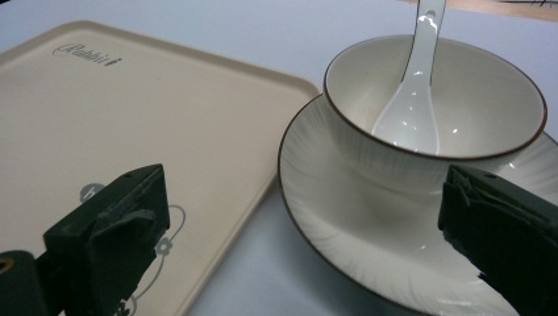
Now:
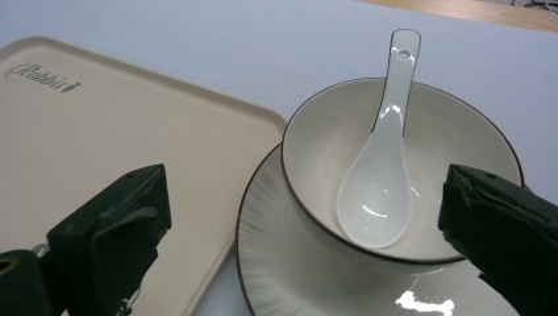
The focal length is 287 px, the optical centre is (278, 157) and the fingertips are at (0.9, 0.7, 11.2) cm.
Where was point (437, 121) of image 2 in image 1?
[463, 75]
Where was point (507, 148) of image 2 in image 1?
[537, 97]
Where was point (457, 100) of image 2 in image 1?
[485, 53]
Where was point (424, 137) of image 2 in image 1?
[450, 91]
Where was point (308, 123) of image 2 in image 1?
[341, 78]
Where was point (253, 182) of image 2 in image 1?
[288, 133]
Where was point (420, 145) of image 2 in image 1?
[447, 100]
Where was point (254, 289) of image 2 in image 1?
[297, 211]
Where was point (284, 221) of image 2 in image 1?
[318, 164]
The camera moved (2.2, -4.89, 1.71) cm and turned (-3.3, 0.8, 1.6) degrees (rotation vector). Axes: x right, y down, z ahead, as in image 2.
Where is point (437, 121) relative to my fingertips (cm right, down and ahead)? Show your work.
Match in image 1: (463, 75)
Lens distortion: small
Corrected for the turn = (463, 75) rotated by (3.3, -0.8, -1.6) degrees = (458, 52)
Disparity in y = 52 - 121 = -69 px
Pixels from centre = 52 - 157 = -105 px
Depth = (focal length · move down - pixels from centre · move ahead) / disparity = (287 · (-4.89) - (-105) · 1.71) / (-69) = (-1403.43 - (-179.55)) / (-69) = -1223.88 / (-69) = 17.7 cm
Right of the camera = (x - centre x) · depth / focal length = (437 - 278) · 17.7 / 287 = 9.8 cm
Down from the camera = (y - centre y) · depth / focal length = (121 - 157) · 17.7 / 287 = -2.2 cm
From the fingertips = (right, down, depth) - fingertips = (9.8, -2.2, 17.7) - (0.9, 0.7, 11.2) = (8.9, -2.9, 6.5) cm
Between the fingers? no
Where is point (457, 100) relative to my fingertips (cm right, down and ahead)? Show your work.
Match in image 1: (485, 53)
Lens distortion: small
Corrected for the turn = (485, 53) rotated by (3.3, -0.8, -1.6) degrees = (480, 29)
Disparity in y = 29 - 100 = -71 px
Pixels from centre = 29 - 157 = -128 px
Depth = (focal length · move down - pixels from centre · move ahead) / disparity = (287 · (-4.89) - (-128) · 1.71) / (-71) = (-1403.43 - (-218.88)) / (-71) = -1184.55 / (-71) = 16.7 cm
Right of the camera = (x - centre x) · depth / focal length = (457 - 278) · 16.7 / 287 = 10.4 cm
Down from the camera = (y - centre y) · depth / focal length = (100 - 157) · 16.7 / 287 = -3.3 cm
From the fingertips = (right, down, depth) - fingertips = (10.4, -3.3, 16.7) - (0.9, 0.7, 11.2) = (9.5, -4.0, 5.5) cm
Between the fingers? no
